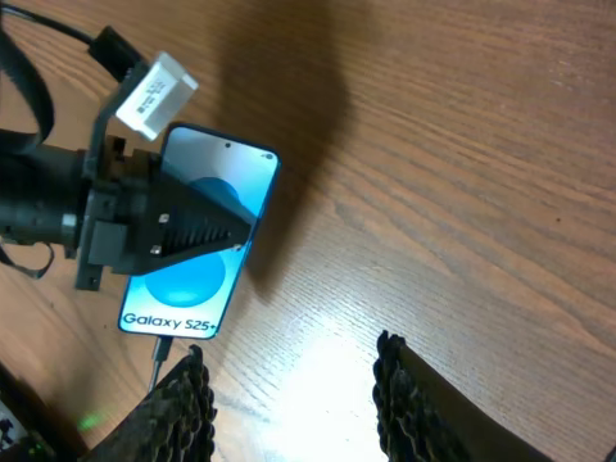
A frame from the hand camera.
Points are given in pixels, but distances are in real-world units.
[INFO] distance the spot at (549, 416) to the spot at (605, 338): 61mm.
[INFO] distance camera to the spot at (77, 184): 216mm.
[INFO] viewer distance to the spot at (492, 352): 289mm.
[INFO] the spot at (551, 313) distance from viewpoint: 275mm.
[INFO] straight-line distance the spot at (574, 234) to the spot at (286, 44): 254mm.
